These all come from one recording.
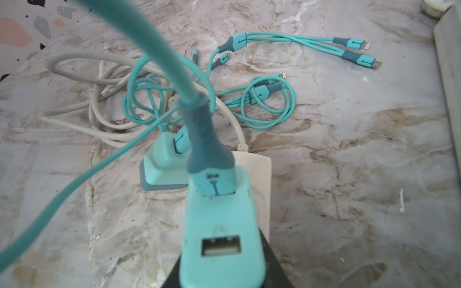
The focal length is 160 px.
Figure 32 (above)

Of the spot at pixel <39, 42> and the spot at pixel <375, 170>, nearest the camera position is the spot at pixel <375, 170>.
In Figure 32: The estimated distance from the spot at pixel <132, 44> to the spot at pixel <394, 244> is 0.409 meters.
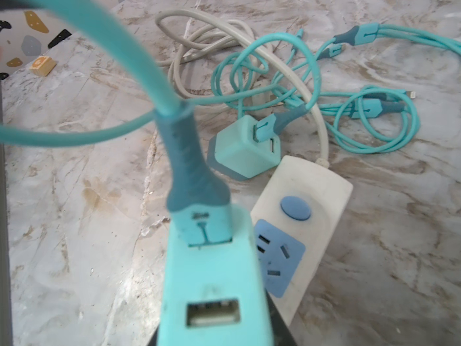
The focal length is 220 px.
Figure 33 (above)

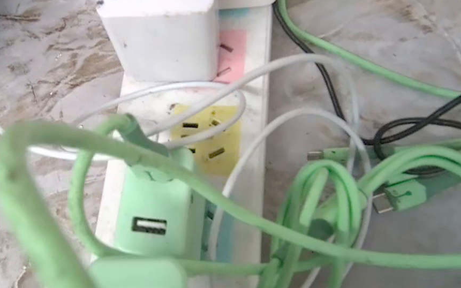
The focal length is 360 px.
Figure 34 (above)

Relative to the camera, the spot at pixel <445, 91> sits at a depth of 0.209 meters.
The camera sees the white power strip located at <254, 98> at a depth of 0.189 meters.
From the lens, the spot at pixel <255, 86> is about 0.189 meters away.
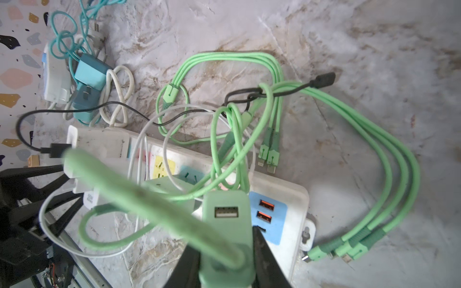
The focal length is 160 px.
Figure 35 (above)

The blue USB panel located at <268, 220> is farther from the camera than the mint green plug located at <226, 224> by 0.060 meters.
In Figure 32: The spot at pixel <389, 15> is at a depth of 0.213 meters.
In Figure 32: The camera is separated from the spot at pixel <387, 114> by 0.155 meters.
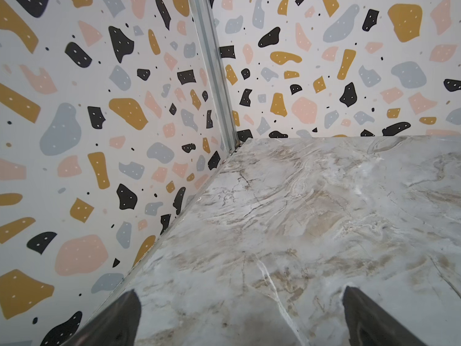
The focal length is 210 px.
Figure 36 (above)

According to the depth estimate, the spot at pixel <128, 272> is 0.337 meters from the camera.
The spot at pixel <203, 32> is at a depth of 0.461 meters.
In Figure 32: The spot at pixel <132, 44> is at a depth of 0.289 meters.
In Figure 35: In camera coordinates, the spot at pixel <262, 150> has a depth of 0.167 meters.
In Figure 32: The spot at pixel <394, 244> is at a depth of 0.114 meters.
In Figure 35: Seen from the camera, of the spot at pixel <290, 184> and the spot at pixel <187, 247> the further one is the spot at pixel <290, 184>.
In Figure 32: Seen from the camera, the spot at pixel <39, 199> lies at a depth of 0.179 meters.
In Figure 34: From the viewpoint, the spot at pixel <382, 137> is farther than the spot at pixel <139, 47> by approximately 0.042 meters.
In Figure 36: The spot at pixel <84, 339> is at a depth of 0.067 meters.
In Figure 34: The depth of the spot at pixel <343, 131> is 0.208 meters.
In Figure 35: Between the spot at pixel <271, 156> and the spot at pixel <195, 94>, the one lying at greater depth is the spot at pixel <195, 94>.
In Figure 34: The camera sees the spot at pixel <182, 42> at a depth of 0.159 meters.
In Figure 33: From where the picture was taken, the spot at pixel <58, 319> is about 0.178 meters away.
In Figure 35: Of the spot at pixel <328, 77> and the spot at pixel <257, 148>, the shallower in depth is the spot at pixel <328, 77>.
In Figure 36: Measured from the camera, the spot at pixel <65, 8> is 0.270 meters away.
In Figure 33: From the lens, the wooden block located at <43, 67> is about 0.359 meters away.
